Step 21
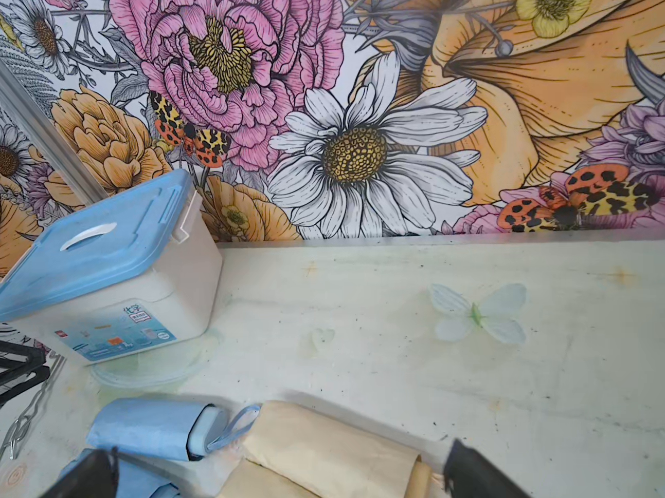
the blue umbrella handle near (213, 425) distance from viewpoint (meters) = 0.392
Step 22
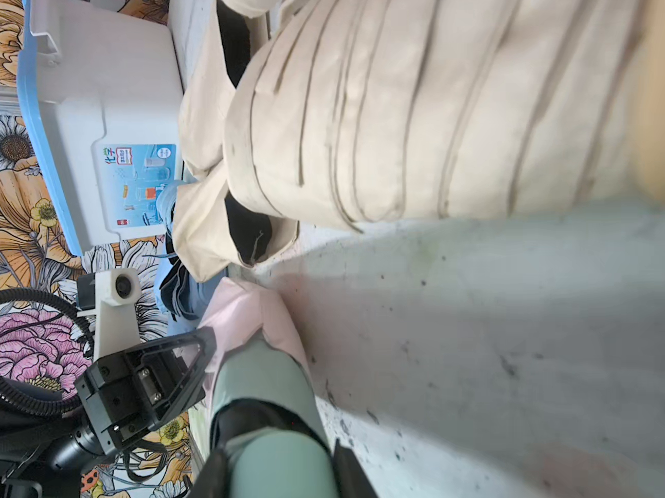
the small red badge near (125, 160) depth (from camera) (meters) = 0.453
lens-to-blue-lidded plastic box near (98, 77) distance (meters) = 0.393
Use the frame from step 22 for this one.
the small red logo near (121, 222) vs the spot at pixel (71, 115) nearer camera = spot at pixel (71, 115)
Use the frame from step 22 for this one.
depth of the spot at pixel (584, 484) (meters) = 0.088
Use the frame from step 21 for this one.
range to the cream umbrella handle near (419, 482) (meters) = 0.295
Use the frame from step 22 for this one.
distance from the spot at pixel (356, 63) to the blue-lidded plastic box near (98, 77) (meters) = 0.453
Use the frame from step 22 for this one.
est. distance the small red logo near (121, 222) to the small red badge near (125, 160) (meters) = 0.140
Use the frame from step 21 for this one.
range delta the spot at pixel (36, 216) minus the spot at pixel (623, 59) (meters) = 0.269
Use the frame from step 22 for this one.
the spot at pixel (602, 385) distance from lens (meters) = 0.083
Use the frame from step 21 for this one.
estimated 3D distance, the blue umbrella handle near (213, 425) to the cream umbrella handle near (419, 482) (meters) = 0.237
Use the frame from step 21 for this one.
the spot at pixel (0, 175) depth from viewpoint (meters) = 0.595
